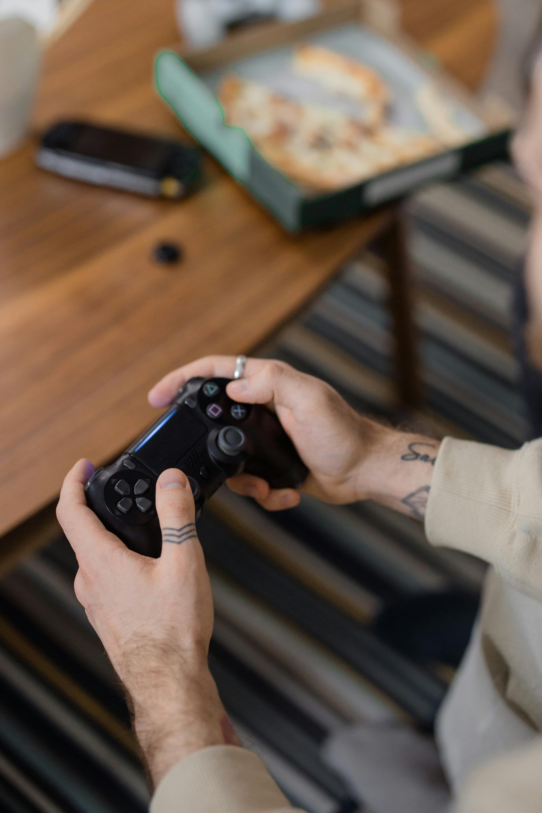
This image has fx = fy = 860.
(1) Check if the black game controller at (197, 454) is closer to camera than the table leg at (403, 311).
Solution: yes
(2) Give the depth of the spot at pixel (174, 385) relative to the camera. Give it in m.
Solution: Approximately 0.630 metres.
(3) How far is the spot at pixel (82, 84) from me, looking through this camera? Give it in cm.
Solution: 88.5 centimetres, roughly.
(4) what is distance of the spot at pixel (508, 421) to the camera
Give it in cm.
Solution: Close to 120.1 centimetres.
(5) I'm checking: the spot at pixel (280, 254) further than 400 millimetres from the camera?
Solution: yes
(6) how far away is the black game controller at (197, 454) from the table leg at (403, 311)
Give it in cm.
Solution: Close to 60.5 centimetres.
